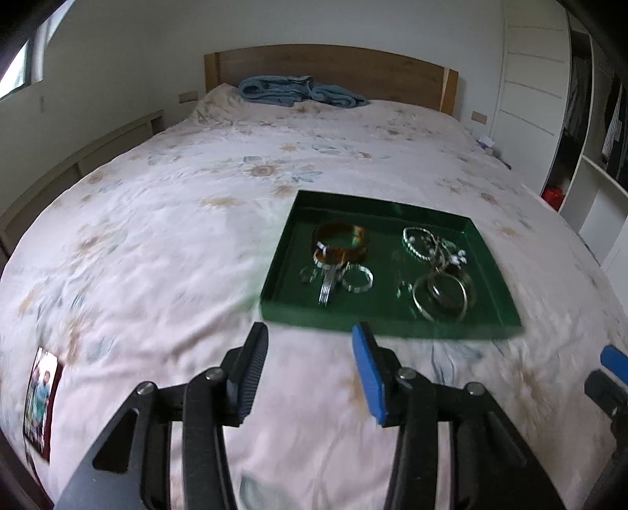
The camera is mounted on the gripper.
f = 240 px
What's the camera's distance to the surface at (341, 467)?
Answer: 0.137 metres
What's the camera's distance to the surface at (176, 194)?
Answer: 0.428 metres
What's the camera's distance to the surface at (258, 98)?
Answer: 1.116 metres
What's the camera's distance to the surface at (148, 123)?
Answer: 1.323 metres
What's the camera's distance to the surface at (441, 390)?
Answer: 0.069 metres
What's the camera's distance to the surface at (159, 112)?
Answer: 1.405 metres
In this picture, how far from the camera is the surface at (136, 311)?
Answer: 0.227 metres
